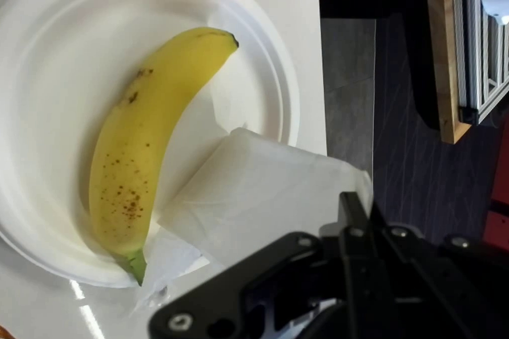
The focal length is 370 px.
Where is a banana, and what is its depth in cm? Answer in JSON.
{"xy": [183, 64], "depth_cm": 23.0}
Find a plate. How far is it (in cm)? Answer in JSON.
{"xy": [61, 51], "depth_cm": 21.1}
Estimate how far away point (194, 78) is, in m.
0.236
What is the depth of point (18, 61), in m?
0.192
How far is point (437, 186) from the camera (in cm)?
245.3
